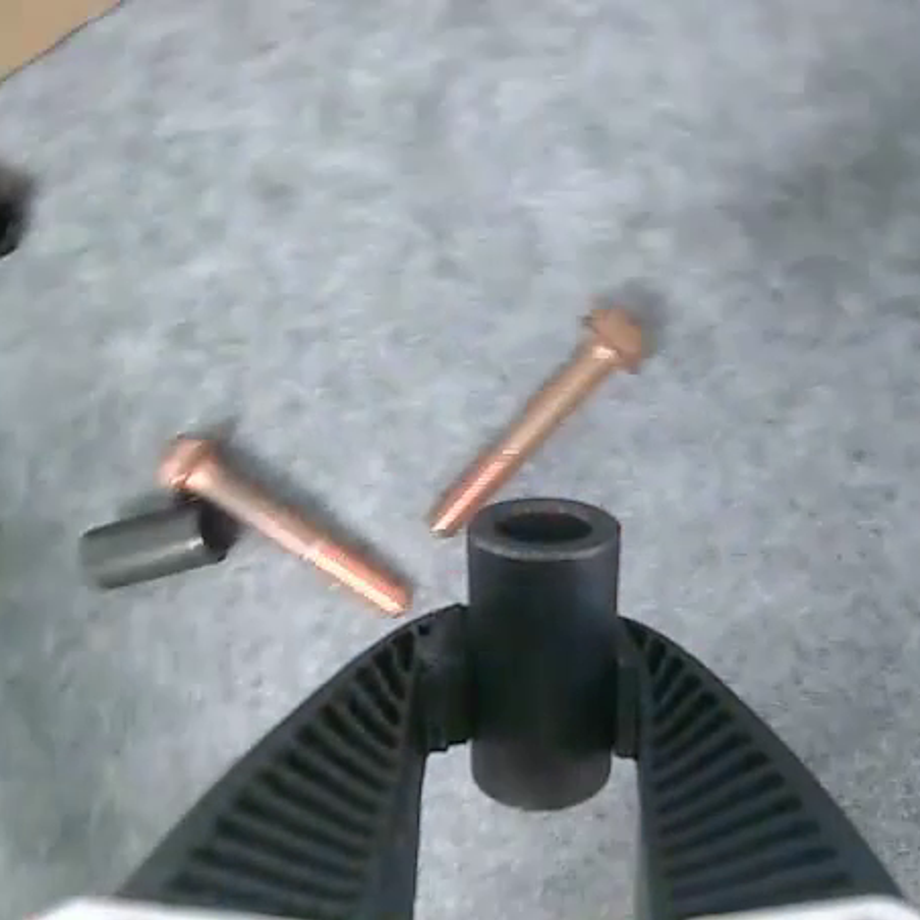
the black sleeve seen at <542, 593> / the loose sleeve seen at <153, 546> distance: 176 mm
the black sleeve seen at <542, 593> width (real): 19 mm
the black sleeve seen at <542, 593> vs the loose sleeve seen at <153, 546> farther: the loose sleeve
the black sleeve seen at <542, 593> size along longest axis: 40 mm
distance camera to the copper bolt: 238 mm
